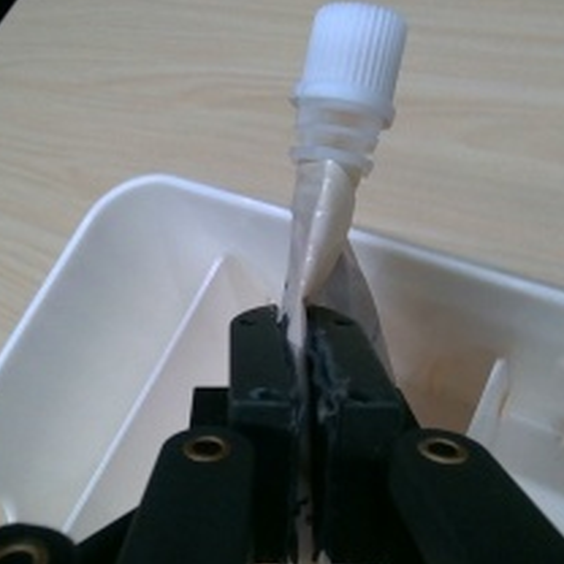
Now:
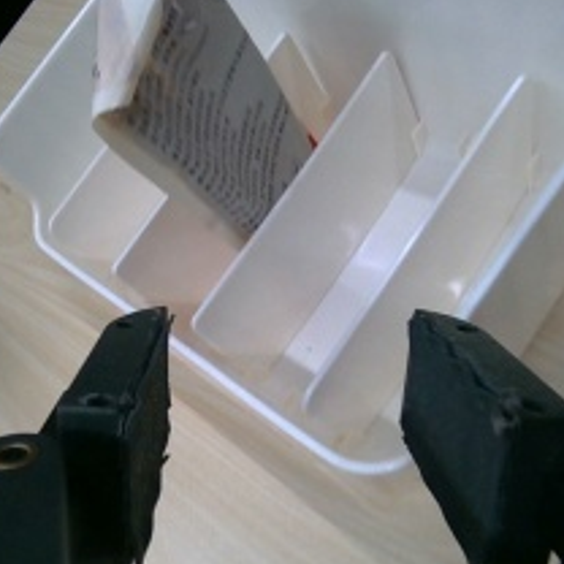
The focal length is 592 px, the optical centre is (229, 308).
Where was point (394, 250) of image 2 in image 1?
hidden
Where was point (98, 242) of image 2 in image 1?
hidden
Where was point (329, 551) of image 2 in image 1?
out of view
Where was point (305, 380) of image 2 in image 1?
out of view
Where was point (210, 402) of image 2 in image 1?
out of view
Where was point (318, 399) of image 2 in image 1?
out of view
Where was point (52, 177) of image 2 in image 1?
[30, 473]
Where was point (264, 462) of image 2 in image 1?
out of view
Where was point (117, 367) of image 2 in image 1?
on the gripper
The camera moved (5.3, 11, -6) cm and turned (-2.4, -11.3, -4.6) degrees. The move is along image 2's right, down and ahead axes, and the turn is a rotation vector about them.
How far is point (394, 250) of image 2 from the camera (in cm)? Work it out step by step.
Match in image 1: hidden, so can't triangulate
Depth ≈ 24.7 cm
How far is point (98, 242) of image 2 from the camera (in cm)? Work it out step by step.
Match in image 1: hidden, so can't triangulate
Depth ≈ 28.4 cm
